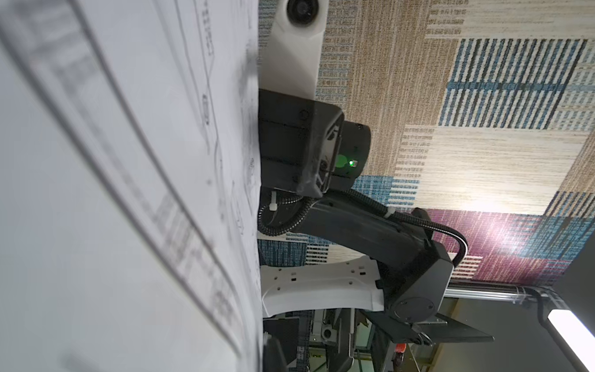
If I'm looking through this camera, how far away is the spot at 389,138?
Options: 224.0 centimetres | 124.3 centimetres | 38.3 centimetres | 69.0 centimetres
69.0 centimetres
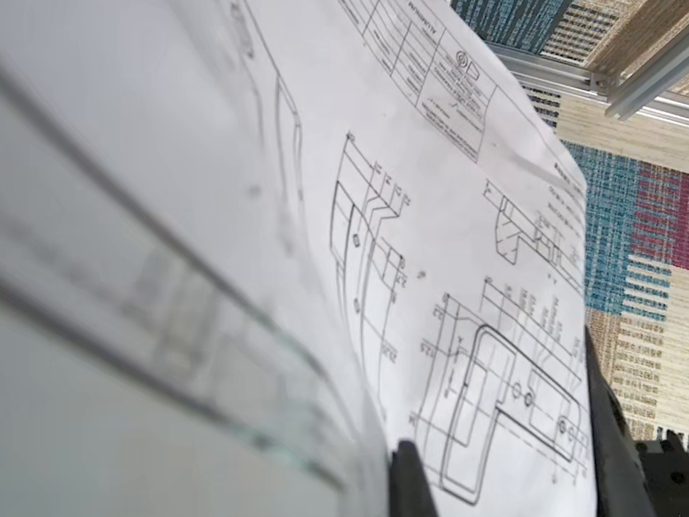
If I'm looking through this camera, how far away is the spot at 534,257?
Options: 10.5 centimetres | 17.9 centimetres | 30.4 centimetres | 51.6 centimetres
17.9 centimetres
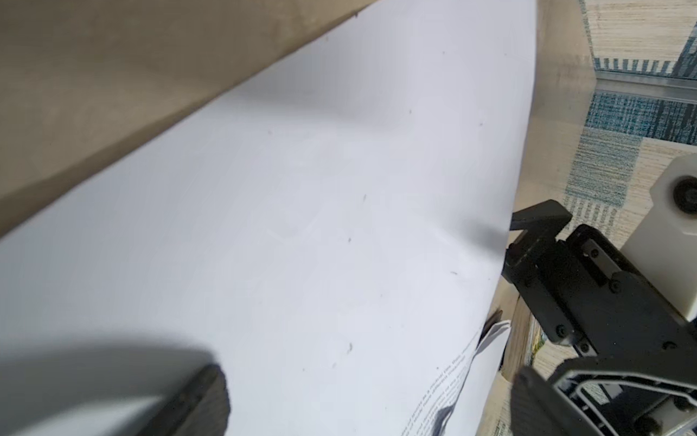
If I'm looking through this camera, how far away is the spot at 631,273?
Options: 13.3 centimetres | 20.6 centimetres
20.6 centimetres
